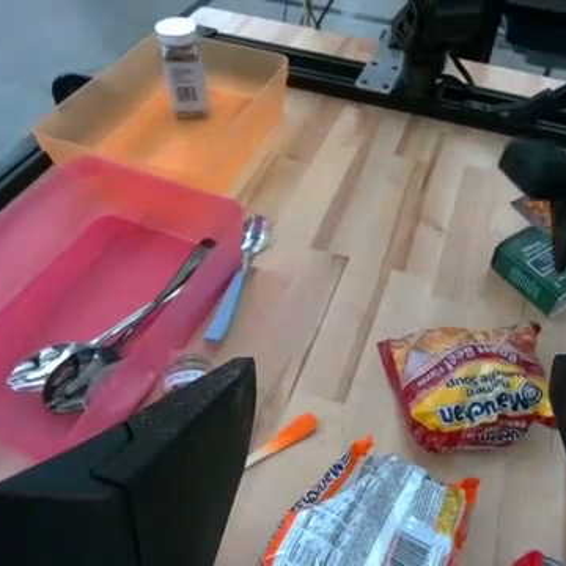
Is a left pan the correct fix for the orange-and-red ramen packet near (x=467, y=374) being off-centre? -> no
Splitting the image down the middle and listing items per half, on which half's list, left or right, does the green box near (x=554, y=290) appear? -> right
As the camera sees it, are both 'the gripper isn't right of the orange-and-red ramen packet near (x=467, y=374)' and 'the orange-and-red ramen packet near (x=467, y=374) isn't left of the gripper' true? -> yes
